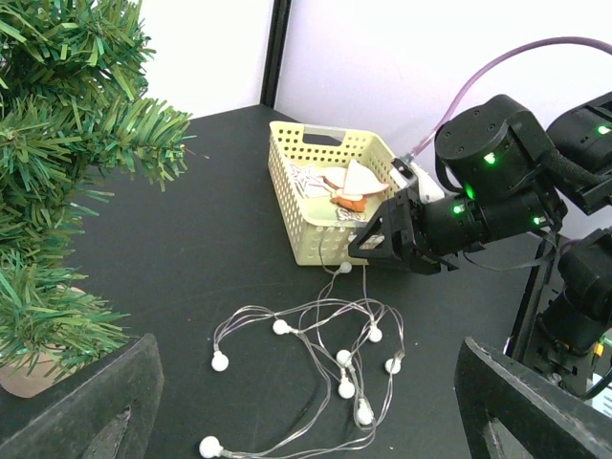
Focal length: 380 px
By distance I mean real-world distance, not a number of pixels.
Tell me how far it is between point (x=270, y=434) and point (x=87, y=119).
about 27.9 centimeters
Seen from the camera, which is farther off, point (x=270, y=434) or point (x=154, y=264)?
point (x=154, y=264)
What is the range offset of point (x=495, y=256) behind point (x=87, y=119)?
about 43.9 centimeters
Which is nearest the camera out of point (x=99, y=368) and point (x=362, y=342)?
point (x=99, y=368)
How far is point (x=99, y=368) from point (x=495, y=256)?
about 65.4 centimeters
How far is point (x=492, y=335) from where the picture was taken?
about 47.5 centimeters
